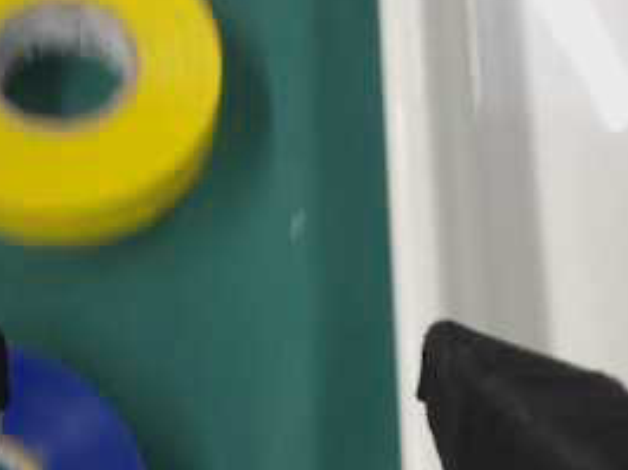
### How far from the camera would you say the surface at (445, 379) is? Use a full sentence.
Along the camera's viewing axis, the surface at (445, 379) is 14.4 cm out.

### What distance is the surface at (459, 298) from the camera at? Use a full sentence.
The camera's distance to the surface at (459, 298) comes out to 34.2 cm.

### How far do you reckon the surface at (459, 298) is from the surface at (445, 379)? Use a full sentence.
A string stretched from the surface at (459, 298) to the surface at (445, 379) would measure 19.8 cm.

